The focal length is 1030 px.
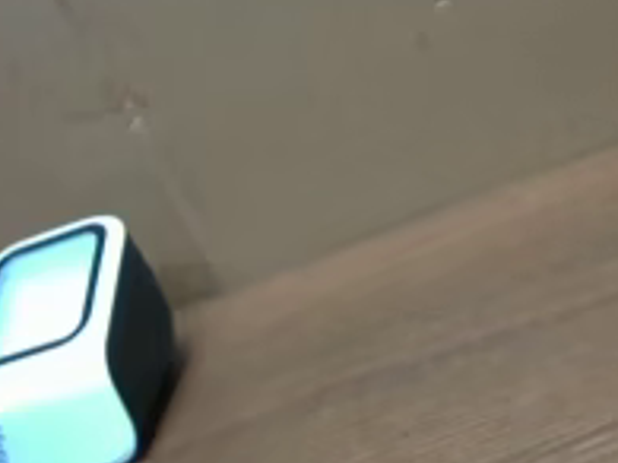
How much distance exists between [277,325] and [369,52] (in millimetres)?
167

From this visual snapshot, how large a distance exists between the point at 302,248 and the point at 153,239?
0.092m

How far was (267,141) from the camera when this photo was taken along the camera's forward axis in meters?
0.637

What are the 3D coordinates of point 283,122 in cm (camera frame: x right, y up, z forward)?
(-1.2, 6.5, 63.1)

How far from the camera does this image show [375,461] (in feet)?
1.449

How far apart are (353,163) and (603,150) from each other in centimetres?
15.4

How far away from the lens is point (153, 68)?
625mm

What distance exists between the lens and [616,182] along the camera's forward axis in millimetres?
573

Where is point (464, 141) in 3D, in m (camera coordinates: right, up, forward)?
(0.097, 0.055, 0.626)

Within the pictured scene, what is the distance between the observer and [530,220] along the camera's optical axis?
1.900 feet

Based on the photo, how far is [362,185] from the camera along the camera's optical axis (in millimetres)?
643

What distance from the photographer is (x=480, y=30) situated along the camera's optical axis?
1.961ft

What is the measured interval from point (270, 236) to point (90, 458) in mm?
190

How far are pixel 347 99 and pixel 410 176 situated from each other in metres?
0.061

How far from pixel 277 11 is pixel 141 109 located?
0.101 metres

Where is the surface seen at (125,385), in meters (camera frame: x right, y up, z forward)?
(-0.087, -0.076, 0.527)

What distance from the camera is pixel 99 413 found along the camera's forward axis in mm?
520

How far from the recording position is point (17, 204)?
2.190 feet
